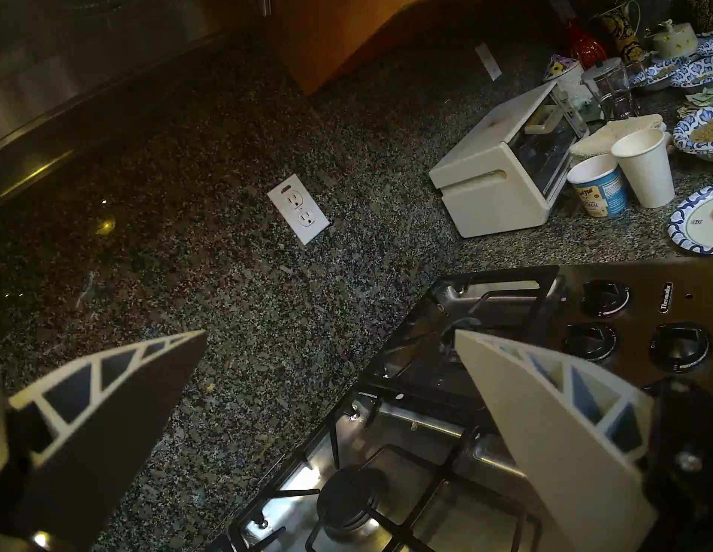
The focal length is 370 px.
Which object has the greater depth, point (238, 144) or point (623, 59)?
Point (623, 59).
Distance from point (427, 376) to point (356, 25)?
Approx. 52.8 centimetres.
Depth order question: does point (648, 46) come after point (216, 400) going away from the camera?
Yes.
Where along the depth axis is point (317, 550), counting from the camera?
Approx. 39.7 centimetres.
